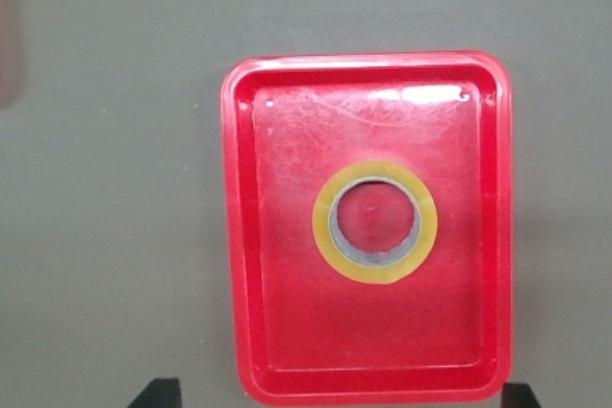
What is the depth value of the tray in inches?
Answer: ~21.5 inches
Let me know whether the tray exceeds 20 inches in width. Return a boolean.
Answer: False
